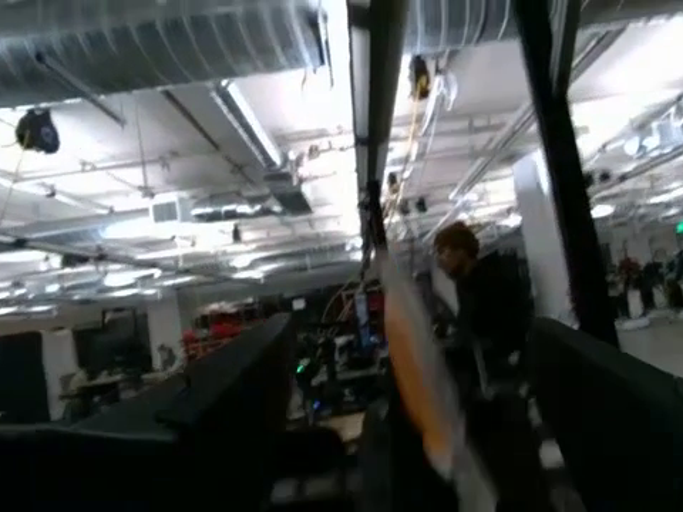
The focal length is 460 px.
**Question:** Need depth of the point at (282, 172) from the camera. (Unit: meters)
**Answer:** 4.563

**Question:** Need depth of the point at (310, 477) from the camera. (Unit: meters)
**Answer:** 0.230

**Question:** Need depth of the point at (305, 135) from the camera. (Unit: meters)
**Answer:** 4.078

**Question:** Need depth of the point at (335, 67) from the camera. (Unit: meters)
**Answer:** 1.962

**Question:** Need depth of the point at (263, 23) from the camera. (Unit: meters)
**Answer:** 1.912

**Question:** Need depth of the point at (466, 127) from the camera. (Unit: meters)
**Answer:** 4.295

